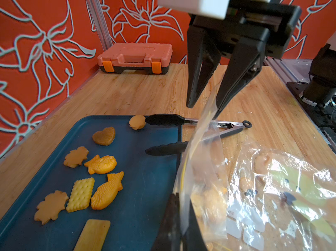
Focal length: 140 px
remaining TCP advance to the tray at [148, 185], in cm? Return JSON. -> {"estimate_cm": 11.6}
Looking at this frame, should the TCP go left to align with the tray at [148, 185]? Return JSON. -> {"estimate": true}
